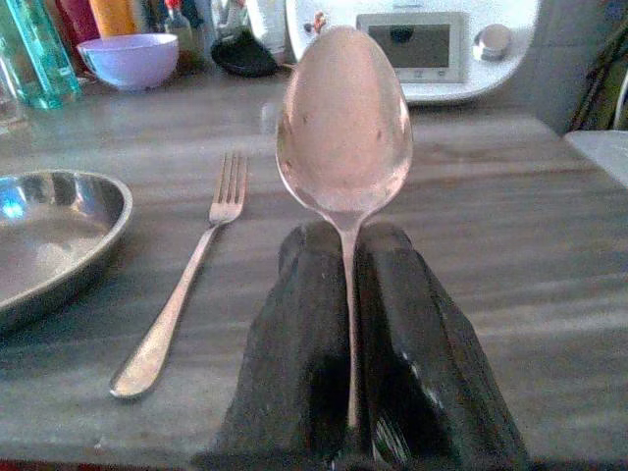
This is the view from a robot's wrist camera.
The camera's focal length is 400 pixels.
In camera coordinates, the spoon at (343,122) has a depth of 118 mm.
The scene depth at the point at (322,85) is 120 mm.
The distance of the point at (130,85) from the spoon at (343,122) is about 557 mm.
The point at (130,85) sits 570 mm from the camera.
